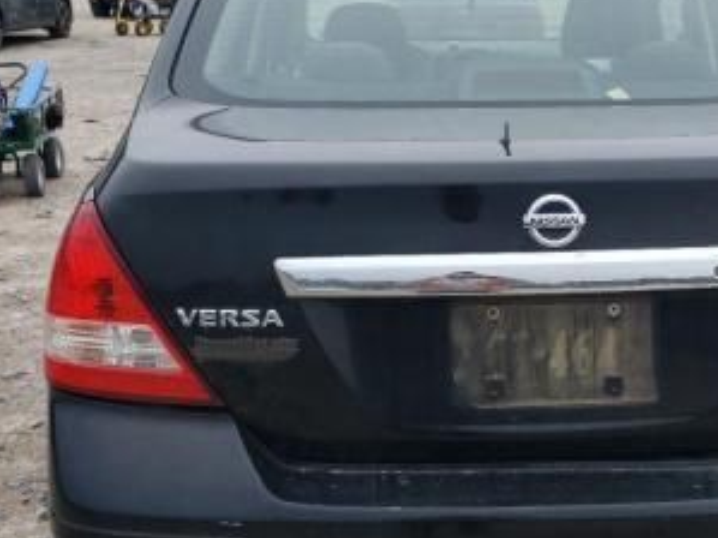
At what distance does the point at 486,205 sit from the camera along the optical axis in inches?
82.9

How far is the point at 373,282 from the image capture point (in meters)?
2.09

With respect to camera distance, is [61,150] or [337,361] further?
[61,150]

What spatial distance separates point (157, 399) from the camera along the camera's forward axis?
2.24 meters

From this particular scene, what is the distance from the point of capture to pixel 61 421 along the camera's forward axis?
2309mm

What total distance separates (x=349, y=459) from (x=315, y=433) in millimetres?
74

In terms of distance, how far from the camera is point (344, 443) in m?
2.20

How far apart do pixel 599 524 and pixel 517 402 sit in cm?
24

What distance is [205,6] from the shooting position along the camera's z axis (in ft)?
9.77

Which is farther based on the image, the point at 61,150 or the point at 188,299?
the point at 61,150

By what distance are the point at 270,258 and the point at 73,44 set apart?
1810 cm

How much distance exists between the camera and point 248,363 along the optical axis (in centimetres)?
218

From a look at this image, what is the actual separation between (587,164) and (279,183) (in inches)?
19.8

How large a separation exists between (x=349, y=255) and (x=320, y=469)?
14.7 inches

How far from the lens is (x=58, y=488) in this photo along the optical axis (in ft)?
7.50

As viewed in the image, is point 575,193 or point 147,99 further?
point 147,99

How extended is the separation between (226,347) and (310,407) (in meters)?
0.17

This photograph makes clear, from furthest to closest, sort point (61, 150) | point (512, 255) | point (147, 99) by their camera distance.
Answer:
1. point (61, 150)
2. point (147, 99)
3. point (512, 255)

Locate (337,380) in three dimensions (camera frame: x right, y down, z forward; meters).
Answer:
(-0.03, 0.18, 2.16)

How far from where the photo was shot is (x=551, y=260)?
206 cm

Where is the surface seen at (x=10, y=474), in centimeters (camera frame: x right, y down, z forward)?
(-105, 63, 416)

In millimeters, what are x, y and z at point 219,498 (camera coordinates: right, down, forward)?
(-223, 372, 2169)

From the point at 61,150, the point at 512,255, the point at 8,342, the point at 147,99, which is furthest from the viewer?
the point at 61,150
